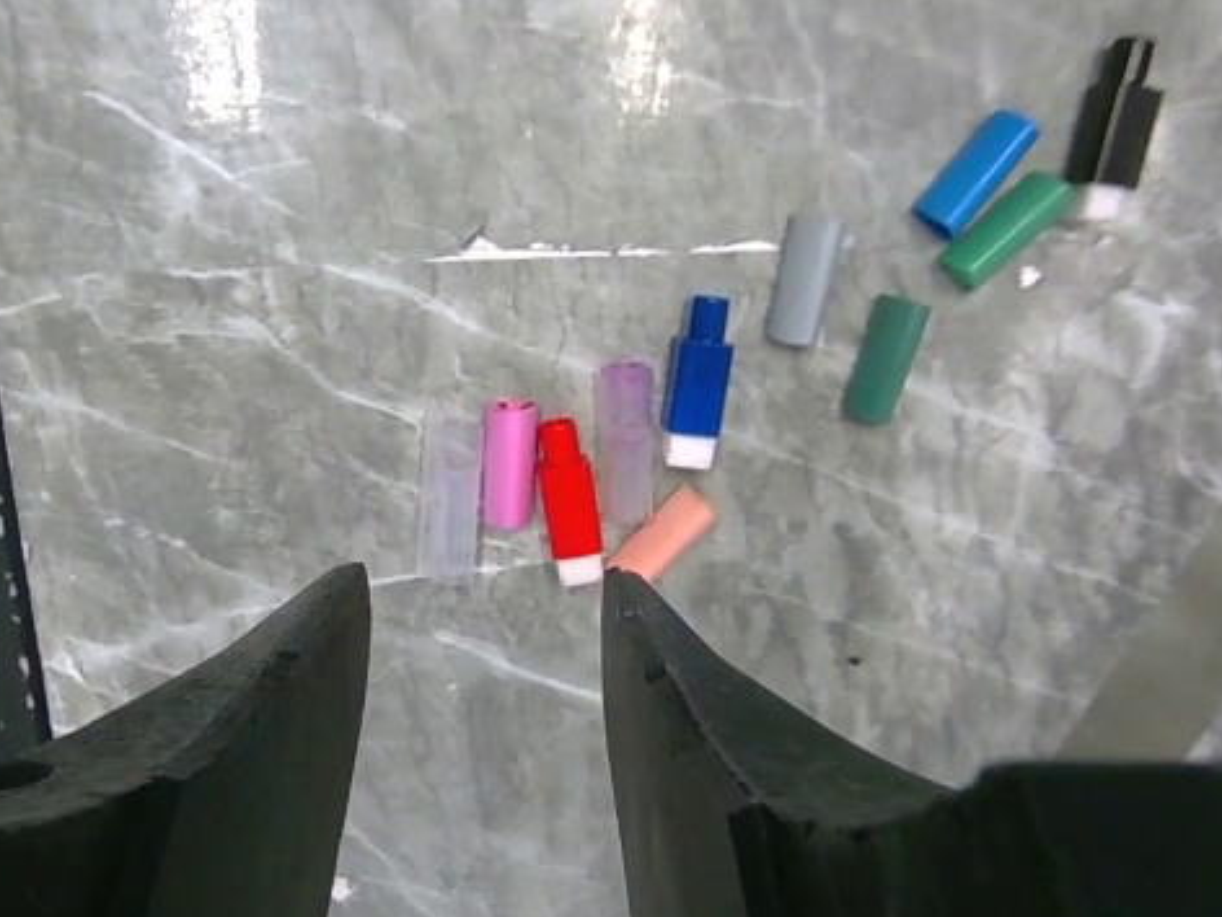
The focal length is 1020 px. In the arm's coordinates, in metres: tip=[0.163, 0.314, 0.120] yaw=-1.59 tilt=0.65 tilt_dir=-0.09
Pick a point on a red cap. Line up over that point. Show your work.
Red cap: pixel (563, 470)
Spot straight below the gripper: (477, 446)
Offset right in the image ≈ 0.020 m
Offset up in the image ≈ -0.006 m
Image right, in the arm's axes = (cos(yaw), sin(yaw)) = (cos(-1.59), sin(-1.59)) = (-0.019, -1.000)
Image up, in the arm's axes = (-sin(yaw), cos(yaw)) = (1.000, -0.019)
Move = offset right * image right + offset up * image up = 0.020 * (-0.019, -1.000) + (-0.006) * (1.000, -0.019) = (-0.006, -0.020) m
Target = tip + move = (0.163, 0.314) + (-0.006, -0.020) = (0.157, 0.294) m
Distance to move = sqrt((-0.006)^2 + (-0.020)^2) = 0.021 m
Lined up already (within 0.02 m)? 0.021 >= 0.02, so no
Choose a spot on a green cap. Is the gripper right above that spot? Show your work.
Green cap: pixel (1042, 198)
Spot straight below the gripper: (477, 446)
Offset right in the image ≈ 0.132 m
Offset up in the image ≈ 0.059 m
Image right, in the arm's axes = (cos(yaw), sin(yaw)) = (cos(-1.59), sin(-1.59)) = (-0.019, -1.000)
Image up, in the arm's axes = (-sin(yaw), cos(yaw)) = (1.000, -0.019)
Move = offset right * image right + offset up * image up = 0.132 * (-0.019, -1.000) + 0.059 * (1.000, -0.019) = (0.056, -0.133) m
Target = tip + move = (0.163, 0.314) + (0.056, -0.133) = (0.219, 0.181) m
Distance to move = sqrt(0.056^2 + (-0.133)^2) = 0.144 m
Lined up (within 0.02 m)? 0.144 >= 0.02, so no
